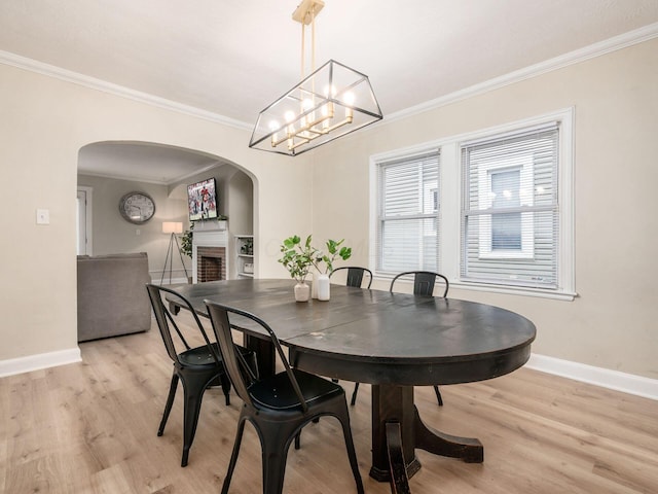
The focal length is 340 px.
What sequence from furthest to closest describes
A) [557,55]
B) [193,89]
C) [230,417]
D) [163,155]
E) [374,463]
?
1. [163,155]
2. [193,89]
3. [557,55]
4. [230,417]
5. [374,463]

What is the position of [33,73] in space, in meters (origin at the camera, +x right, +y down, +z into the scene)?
(-2.48, -1.46, 2.84)

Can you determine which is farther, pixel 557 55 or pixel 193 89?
pixel 193 89

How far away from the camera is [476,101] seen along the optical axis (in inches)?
127

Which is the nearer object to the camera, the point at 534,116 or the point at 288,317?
the point at 288,317

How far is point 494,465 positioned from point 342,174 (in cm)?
353

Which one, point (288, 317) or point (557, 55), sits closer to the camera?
point (288, 317)

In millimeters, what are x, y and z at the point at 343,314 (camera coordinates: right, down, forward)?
(74, 335, 1683)

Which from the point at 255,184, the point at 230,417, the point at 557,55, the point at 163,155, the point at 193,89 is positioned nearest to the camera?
the point at 230,417

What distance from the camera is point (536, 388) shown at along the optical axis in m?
2.50

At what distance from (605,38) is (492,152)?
107 cm

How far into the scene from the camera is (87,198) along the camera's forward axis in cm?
721

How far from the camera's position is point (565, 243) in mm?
2709

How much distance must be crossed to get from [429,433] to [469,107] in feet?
9.61

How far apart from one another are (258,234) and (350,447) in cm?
339

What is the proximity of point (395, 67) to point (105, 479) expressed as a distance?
329cm

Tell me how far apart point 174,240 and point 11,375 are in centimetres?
580

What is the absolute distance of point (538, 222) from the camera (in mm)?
2912

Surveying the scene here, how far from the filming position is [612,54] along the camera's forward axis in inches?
98.7

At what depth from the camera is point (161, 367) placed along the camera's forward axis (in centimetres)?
284

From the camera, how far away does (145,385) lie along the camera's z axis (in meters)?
2.51

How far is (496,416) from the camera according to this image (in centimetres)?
209

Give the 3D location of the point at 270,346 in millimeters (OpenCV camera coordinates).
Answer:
(-380, 648, 2211)
